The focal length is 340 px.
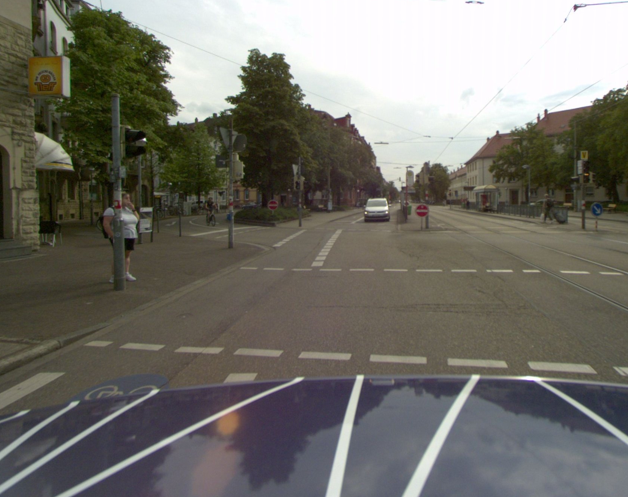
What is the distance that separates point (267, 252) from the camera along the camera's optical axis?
1155 centimetres

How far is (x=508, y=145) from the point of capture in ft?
186

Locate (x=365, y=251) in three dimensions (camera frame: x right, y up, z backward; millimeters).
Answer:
(1627, -83, -10313)

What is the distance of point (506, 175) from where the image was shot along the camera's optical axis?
55.7 meters

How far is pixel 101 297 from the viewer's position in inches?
261

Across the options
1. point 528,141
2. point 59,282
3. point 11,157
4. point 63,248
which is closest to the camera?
point 59,282

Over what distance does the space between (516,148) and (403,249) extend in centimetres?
5988

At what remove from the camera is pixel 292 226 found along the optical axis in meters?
22.0

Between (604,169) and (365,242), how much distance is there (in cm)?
3708

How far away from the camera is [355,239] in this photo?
1383 centimetres

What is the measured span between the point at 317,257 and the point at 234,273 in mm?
2480

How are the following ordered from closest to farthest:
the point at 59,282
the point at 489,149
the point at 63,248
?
the point at 59,282, the point at 63,248, the point at 489,149

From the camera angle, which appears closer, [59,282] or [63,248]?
[59,282]

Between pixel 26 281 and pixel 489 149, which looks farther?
pixel 489 149

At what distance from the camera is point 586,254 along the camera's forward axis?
898cm

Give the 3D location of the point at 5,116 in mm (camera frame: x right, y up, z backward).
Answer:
(-7514, 3321, -9267)

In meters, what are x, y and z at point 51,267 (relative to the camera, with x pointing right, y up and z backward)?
(-6.07, -0.36, -9.16)

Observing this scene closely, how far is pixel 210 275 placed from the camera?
8331 millimetres

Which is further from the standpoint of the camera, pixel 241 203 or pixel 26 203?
pixel 241 203

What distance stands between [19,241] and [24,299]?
4.51 meters

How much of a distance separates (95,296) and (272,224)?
1574cm

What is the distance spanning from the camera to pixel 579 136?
3468 cm

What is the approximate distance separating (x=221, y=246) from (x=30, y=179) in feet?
18.3
